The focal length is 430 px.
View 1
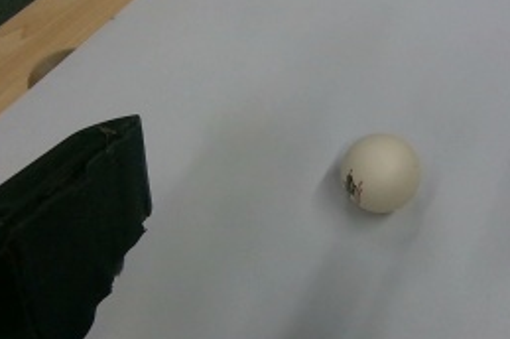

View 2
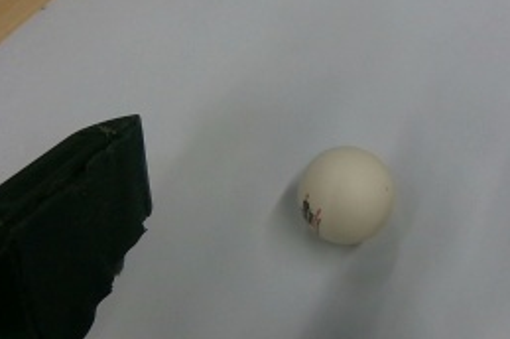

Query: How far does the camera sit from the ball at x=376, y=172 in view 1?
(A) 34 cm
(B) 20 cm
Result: B
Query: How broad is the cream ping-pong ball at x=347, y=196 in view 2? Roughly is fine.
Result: 4 cm
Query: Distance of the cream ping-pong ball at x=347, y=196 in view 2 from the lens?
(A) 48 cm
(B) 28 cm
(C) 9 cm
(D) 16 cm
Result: D
